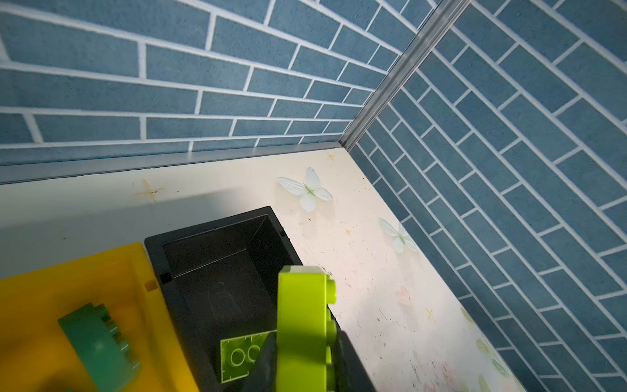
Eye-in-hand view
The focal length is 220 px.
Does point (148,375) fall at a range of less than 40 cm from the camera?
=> yes
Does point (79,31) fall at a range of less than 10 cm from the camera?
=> no
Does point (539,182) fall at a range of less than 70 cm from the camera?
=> yes
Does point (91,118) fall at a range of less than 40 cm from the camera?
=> yes
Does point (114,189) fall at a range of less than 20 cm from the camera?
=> no
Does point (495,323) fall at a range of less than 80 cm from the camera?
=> yes
